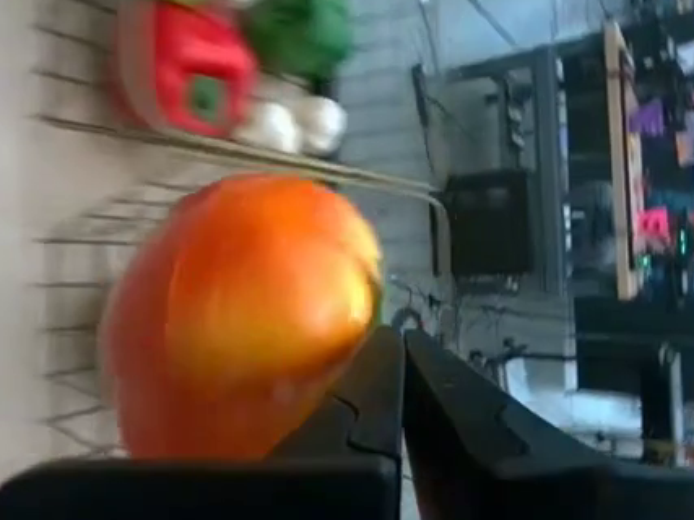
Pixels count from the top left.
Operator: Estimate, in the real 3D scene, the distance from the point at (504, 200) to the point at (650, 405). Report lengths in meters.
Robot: Estimated: 1.256 meters.
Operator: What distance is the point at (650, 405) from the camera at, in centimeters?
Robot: The point at (650, 405) sits about 254.9 centimeters away.
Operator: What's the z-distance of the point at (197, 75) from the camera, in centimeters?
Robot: Somewhere near 30.0 centimeters.
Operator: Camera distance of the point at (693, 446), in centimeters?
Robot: Approximately 251.6 centimeters.
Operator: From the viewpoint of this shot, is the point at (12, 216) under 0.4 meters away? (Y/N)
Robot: Y.
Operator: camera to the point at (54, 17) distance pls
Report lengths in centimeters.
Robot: The camera is 30.1 centimeters from the point at (54, 17).
